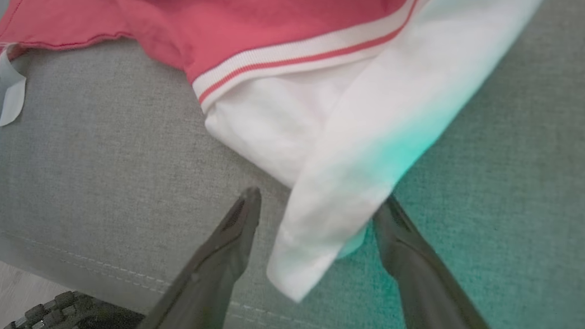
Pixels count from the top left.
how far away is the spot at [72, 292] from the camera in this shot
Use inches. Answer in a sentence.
The range from the camera to the spot at [72, 292] is 7 in.
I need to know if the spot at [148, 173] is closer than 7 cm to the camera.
nope
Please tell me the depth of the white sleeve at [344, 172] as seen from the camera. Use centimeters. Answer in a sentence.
The depth of the white sleeve at [344, 172] is 9 cm.
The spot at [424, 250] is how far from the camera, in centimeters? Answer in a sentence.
The spot at [424, 250] has a depth from the camera of 7 cm.
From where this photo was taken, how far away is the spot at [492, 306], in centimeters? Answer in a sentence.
The estimated depth of the spot at [492, 306] from the camera is 9 cm.
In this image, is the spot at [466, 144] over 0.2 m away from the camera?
nope
